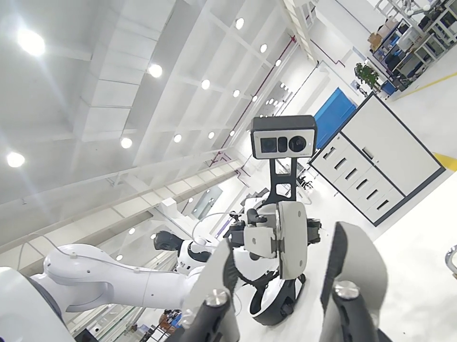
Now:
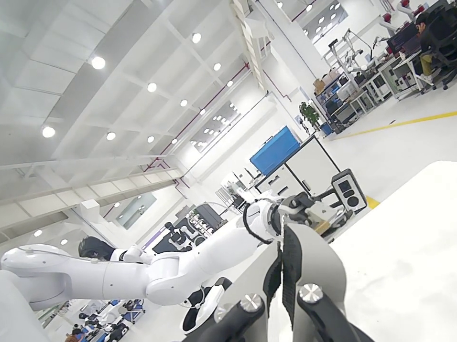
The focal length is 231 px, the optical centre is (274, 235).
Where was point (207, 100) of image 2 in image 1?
[257, 86]
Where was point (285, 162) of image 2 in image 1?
[341, 130]
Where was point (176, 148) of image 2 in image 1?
[234, 140]
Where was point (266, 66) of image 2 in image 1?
[314, 34]
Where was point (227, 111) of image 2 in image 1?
[278, 93]
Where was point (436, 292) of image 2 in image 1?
out of view
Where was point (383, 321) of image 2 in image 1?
out of view
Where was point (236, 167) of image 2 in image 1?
hidden
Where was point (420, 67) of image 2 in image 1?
out of view
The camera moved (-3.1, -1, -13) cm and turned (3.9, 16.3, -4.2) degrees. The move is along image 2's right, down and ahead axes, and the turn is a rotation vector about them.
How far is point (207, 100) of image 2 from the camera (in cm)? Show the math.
Match in image 1: (257, 86)
Lens distortion: small
Without the rotation = (257, 86) rotated by (-3.9, -16.3, 4.2) degrees = (201, 97)
Parallax in x = 201 - 207 = -6 px, too small to triangulate
Depth by eye ~ 606.2 cm
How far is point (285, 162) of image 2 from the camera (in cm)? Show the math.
Match in image 1: (341, 130)
Lens distortion: small
Without the rotation = (341, 130) rotated by (-3.9, -16.3, 4.2) degrees = (279, 155)
Parallax in y = 155 - 162 = -7 px, too small to triangulate
Depth by eye ~ 209.3 cm
